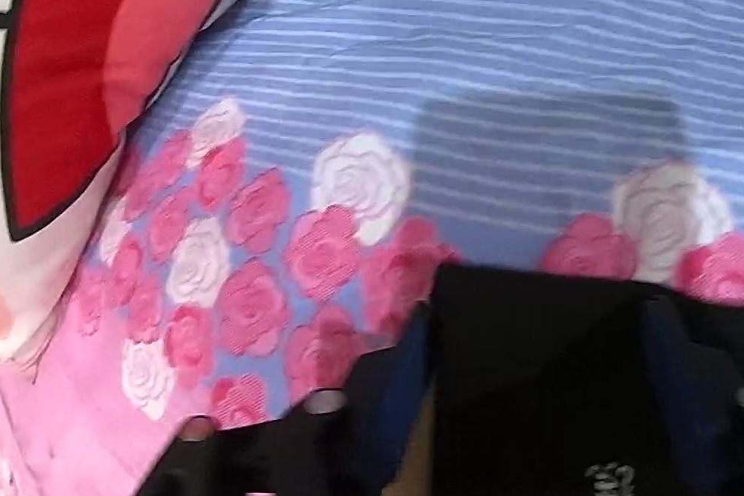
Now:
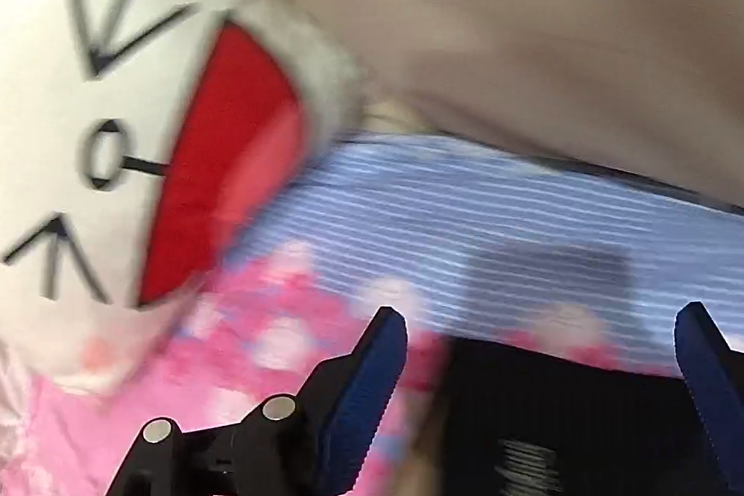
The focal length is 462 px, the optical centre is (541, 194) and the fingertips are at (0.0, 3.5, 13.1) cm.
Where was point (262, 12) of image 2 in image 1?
out of view
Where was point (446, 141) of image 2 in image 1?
out of view
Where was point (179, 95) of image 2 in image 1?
out of view
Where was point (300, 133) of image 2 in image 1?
out of view
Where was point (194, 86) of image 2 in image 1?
out of view
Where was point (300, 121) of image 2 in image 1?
out of view
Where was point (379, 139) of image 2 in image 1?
out of view
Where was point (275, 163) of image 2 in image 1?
out of view
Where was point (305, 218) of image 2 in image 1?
[238, 65]
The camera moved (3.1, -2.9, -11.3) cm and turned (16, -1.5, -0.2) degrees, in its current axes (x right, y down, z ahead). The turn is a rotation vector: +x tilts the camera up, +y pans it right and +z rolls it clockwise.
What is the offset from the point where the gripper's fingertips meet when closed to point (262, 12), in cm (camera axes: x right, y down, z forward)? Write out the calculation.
Match in image 1: out of view, so can't triangulate
Depth by eye: about 24.1 cm
Right of the camera: about -18.0 cm
Down from the camera: about -11.7 cm
Offset = (right, down, depth) - fingertips = (-18.0, -11.7, 24.1) - (0.0, 3.5, 13.1) = (-18.0, -15.2, 11.0) cm
Would the fingertips close on that exact spot? no
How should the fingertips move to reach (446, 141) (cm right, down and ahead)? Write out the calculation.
Match in image 1: out of view, so can't triangulate
Depth by eye: about 32.9 cm
Right of the camera = (x - centre x) * depth / focal length = (446 - 541) * 32.9 / 462 = -6.8 cm
Down from the camera = (y - centre y) * depth / focal length = (141 - 194) * 32.9 / 462 = -3.8 cm
Offset = (right, down, depth) - fingertips = (-6.8, -3.8, 32.9) - (0.0, 3.5, 13.1) = (-6.8, -7.3, 19.8) cm
Would the fingertips close on that exact spot? no
